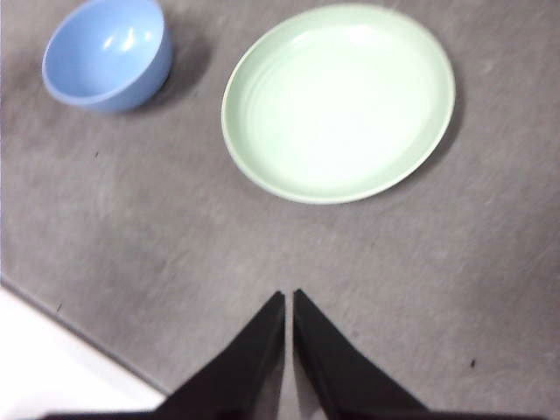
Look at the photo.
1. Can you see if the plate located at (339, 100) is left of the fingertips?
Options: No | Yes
No
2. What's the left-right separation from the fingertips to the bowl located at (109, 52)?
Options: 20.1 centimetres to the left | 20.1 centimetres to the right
20.1 centimetres to the left
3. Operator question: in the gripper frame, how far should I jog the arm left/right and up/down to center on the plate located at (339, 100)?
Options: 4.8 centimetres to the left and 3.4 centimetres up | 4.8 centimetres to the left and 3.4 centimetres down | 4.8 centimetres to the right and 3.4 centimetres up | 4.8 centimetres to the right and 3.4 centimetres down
4.8 centimetres to the right and 3.4 centimetres up
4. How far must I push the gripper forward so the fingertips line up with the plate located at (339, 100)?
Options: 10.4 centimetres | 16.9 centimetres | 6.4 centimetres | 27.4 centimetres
27.4 centimetres
